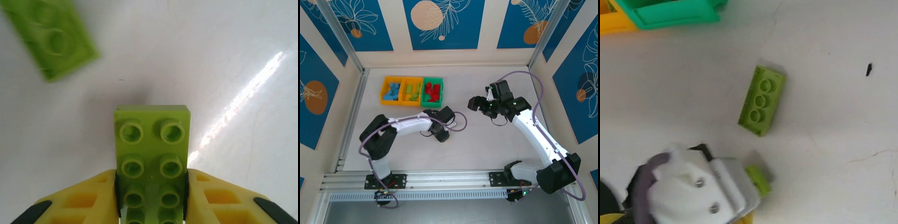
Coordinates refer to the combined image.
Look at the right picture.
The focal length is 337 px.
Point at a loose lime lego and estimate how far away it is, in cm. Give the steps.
Position in the image: (762, 100)
Edges: (751, 130), (772, 68)
Span in pixels = √((772 − 751)² + (130 − 68)²) = 65 px
Physical span ≈ 6.6 cm
Distance from the camera = focal length × physical span ÷ span in pixels = 337 × 6.6 ÷ 65 = 34.2 cm
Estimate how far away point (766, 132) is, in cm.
33.4
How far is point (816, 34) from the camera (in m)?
0.306
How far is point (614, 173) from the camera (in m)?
0.492
